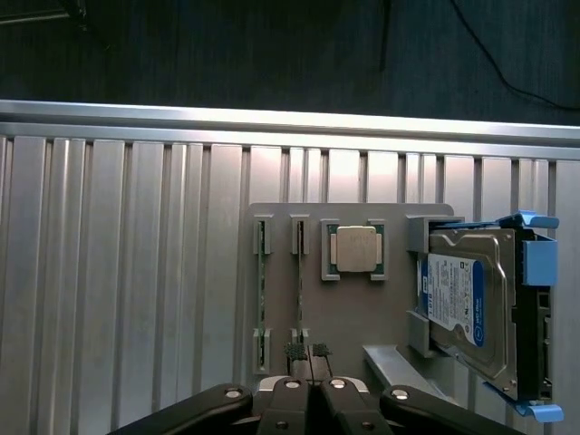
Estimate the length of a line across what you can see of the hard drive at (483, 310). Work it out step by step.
Physical span ≈ 10.0 cm
Edge pixels: (482, 229), (485, 380)
Span in the image = √((485 − 482)² + (380 − 229)²) = 151 px
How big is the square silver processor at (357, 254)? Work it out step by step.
Physical span ≈ 4.3 cm
Edge pixels: (357, 227), (357, 272)
Span in the image = 272 − 227 = 45 px
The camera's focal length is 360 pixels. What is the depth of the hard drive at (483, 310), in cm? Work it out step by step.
Depth = focal length × physical span ÷ span in the image = 360 × 10.0 ÷ 151 = 23.8 cm
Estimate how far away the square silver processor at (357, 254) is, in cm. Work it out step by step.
Depth = focal length × physical span ÷ span in the image = 360 × 4.3 ÷ 45 = 34.4 cm
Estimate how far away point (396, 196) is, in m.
0.364
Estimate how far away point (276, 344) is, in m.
0.347
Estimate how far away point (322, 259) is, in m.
0.342
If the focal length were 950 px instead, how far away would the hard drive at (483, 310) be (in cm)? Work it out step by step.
Depth = focal length × physical span ÷ span in the image = 950 × 10.0 ÷ 151 = 62.9 cm
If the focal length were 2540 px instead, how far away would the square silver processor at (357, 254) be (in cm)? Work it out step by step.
Depth = focal length × physical span ÷ span in the image = 2540 × 4.3 ÷ 45 = 242.7 cm
